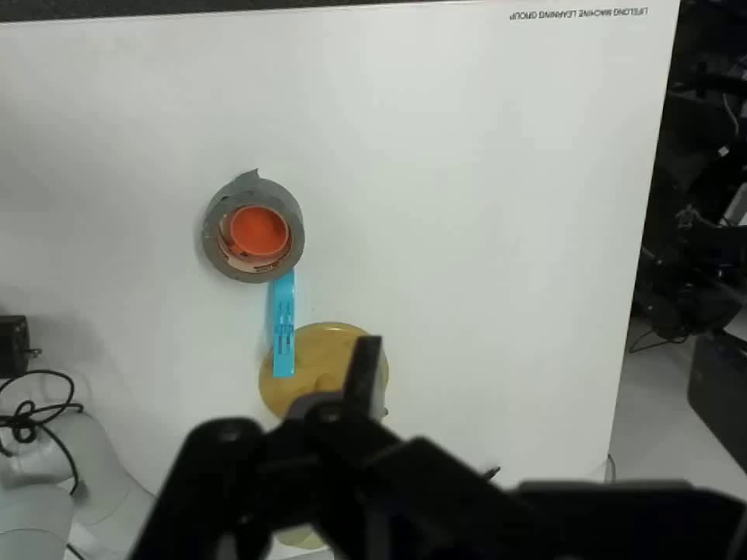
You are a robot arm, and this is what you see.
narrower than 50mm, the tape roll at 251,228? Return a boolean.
false
